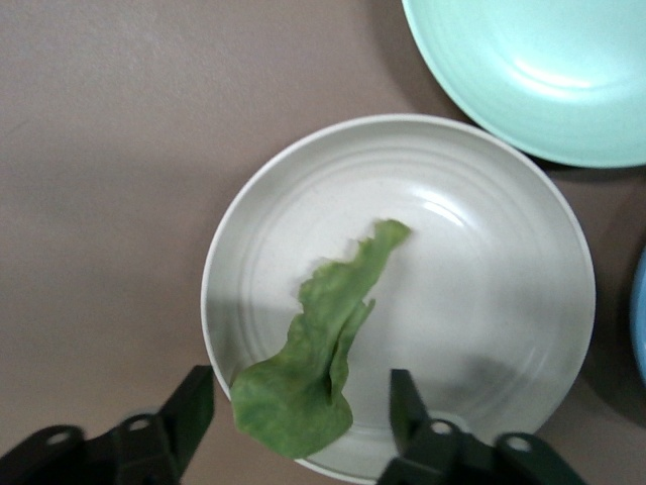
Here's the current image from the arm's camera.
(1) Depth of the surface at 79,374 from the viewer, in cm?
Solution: 24.0 cm.
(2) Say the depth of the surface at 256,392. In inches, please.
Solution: 7.8 in.
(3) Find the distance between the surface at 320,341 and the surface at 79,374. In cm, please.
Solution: 15.9 cm.
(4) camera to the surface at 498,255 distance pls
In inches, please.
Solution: 8.1 in.
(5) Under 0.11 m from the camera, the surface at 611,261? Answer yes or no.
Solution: No.
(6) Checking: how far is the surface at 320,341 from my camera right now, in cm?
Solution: 19.7 cm.
